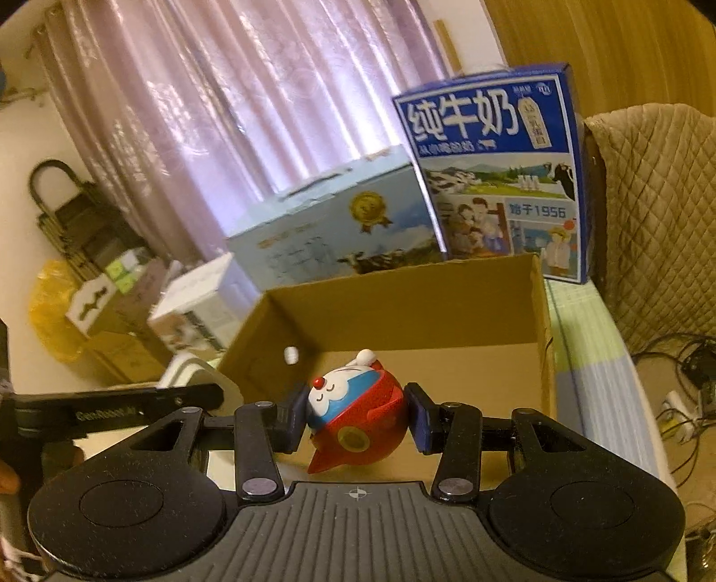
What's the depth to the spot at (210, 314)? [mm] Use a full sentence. The spot at (210, 314) has a depth from the camera of 523 mm.
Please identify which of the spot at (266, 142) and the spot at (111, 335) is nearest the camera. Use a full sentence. Weighing the spot at (266, 142) against the spot at (111, 335) for camera distance, the nearer is the spot at (111, 335).
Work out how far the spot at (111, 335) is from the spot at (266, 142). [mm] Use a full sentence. Taking depth into account, the spot at (111, 335) and the spot at (266, 142) are 982 mm apart.
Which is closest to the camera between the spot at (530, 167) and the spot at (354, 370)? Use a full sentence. Between the spot at (354, 370) and the spot at (530, 167), the nearer to the camera turns out to be the spot at (354, 370).
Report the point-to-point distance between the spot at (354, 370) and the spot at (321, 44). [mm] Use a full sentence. Measured in 3D, the distance from the spot at (354, 370) to the spot at (321, 44) is 1299 mm.
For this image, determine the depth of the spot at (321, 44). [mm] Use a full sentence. Measured from the camera, the spot at (321, 44) is 943 mm away.
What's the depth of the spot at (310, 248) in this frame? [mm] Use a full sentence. The estimated depth of the spot at (310, 248) from the camera is 440 mm.
